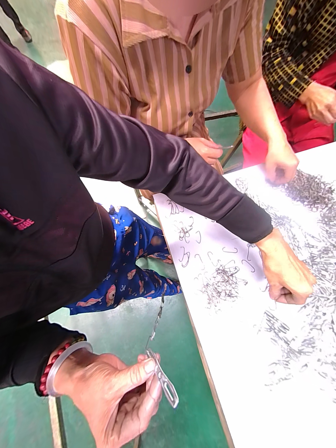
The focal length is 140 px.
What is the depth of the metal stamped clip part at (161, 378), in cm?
16.7
